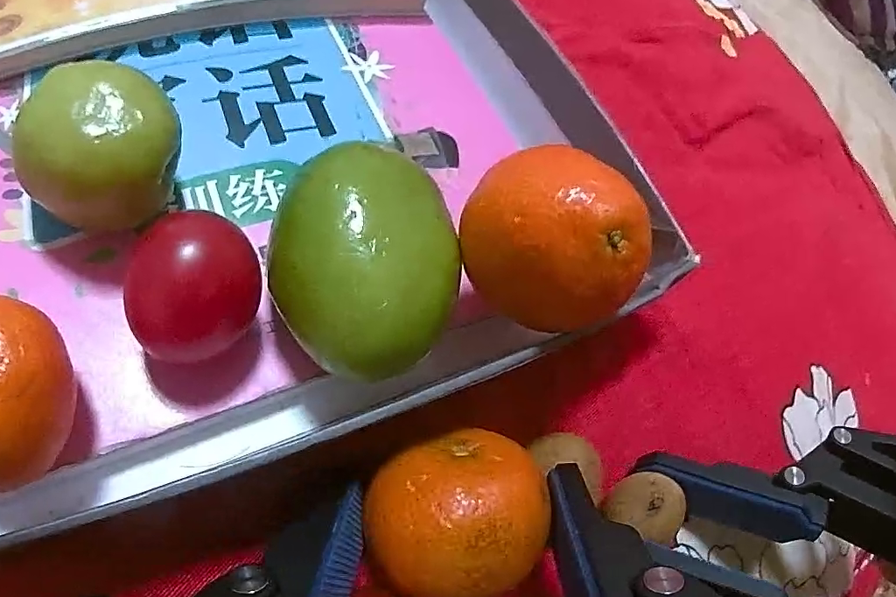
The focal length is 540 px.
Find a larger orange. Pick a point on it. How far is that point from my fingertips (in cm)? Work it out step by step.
Where the fingertips would meet: at (461, 478), depth ≈ 13.1 cm
Larger orange: at (461, 506), depth ≈ 10.0 cm
Forward = object depth − fingertip depth = 10.0 − 13.1 = -3.1 cm
Right of the fingertips ≈ 0.0 cm
Down from the fingertips ≈ -0.2 cm
Total distance = √(forward² + right² + down²) = √((-3.1)² + 0.0² + (-0.2)²) = 3.1 cm
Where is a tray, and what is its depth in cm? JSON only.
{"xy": [539, 100], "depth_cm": 18.4}
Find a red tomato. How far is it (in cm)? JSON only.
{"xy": [193, 281], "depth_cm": 9.5}
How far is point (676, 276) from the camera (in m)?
0.145
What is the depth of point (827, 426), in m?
0.192
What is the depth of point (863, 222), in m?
0.296
